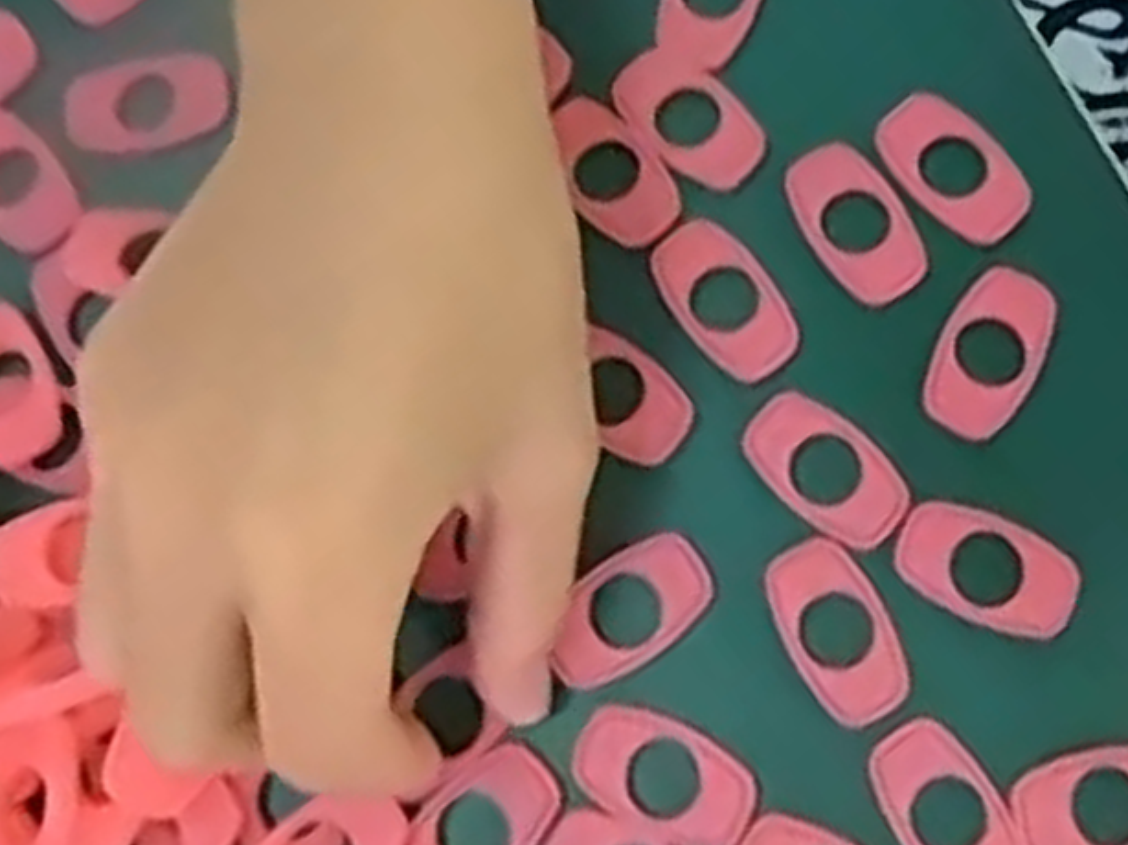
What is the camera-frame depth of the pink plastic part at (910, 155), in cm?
28.7
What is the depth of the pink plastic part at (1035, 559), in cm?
26.6
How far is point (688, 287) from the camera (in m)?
0.280
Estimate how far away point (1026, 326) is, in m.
0.275
